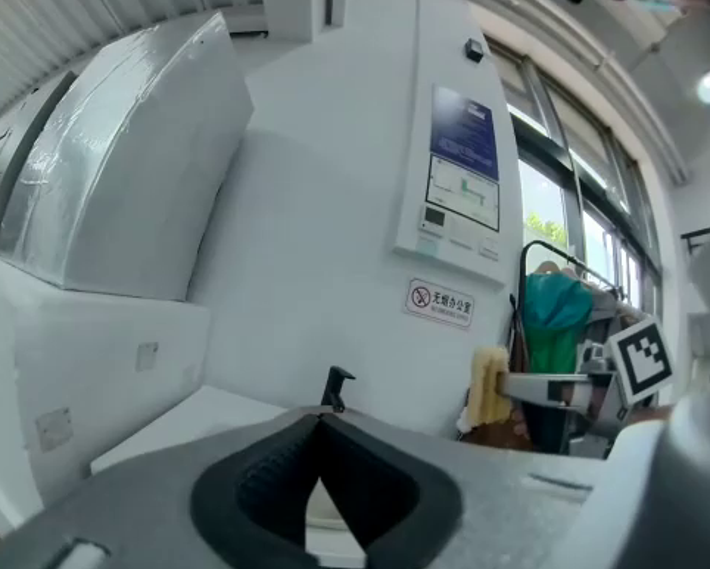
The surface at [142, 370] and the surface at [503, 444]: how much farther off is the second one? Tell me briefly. I'd say 6 inches.
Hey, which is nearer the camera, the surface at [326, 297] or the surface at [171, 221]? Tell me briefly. The surface at [171, 221] is closer.
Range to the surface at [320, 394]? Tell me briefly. 24 inches.
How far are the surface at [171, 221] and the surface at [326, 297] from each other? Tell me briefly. I get 18 inches.
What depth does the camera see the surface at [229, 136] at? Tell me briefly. The depth is 21 inches.
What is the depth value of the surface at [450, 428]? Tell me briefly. Roughly 26 inches.
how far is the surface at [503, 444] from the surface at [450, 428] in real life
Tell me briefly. About 10 inches apart.
